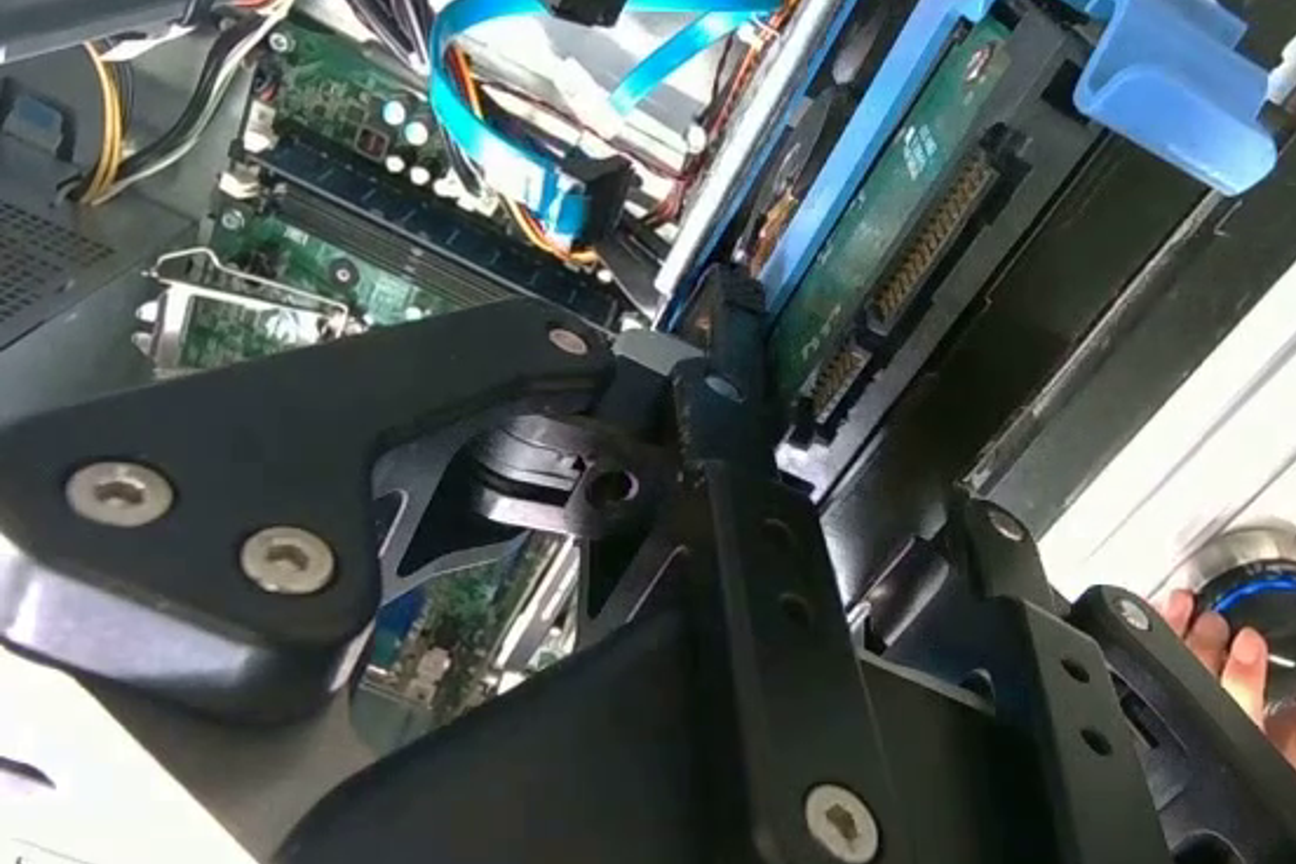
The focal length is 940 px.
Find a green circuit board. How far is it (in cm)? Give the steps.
Pixel: (926, 184)
Opposite edges: (789, 395), (1008, 56)
Apparent size = √((1008 − 789)² + (395 − 56)²) = 404 px
True size ≈ 5.5 cm
Distance = focal length × true size / apparent size = 940 × 5.5 / 404 = 12.8 cm
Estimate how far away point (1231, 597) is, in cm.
41.7
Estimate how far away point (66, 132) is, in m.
0.340
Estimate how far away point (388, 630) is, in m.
0.428
